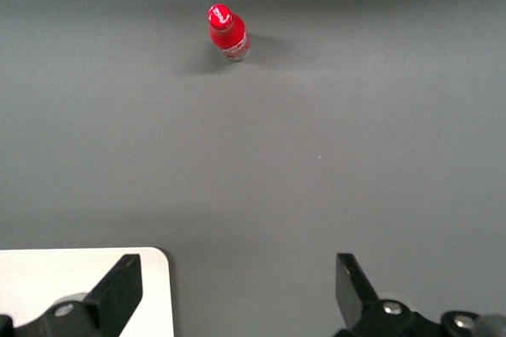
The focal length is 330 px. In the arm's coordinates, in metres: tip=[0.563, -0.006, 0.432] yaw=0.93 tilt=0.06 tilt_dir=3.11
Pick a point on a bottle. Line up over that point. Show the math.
Bottle: pixel (228, 29)
Where the gripper would land: (259, 155)
Error right in the image: about -0.034 m
Error up in the image: about 0.183 m
Image right, in the arm's axes = (cos(yaw), sin(yaw)) = (cos(0.93), sin(0.93)) = (0.598, 0.802)
Image up, in the arm's axes = (-sin(yaw), cos(yaw)) = (-0.802, 0.598)
Move = error right * image right + error up * image up = -0.034 * (0.598, 0.802) + 0.183 * (-0.802, 0.598) = (-0.167, 0.082) m
Goal = tip + move = (0.563, -0.006) + (-0.167, 0.082) = (0.396, 0.076) m
Length of the move = sqrt((-0.167)^2 + 0.082^2) = 0.186 m
Lined up already (within 0.02 m)? 0.186 >= 0.02, so no
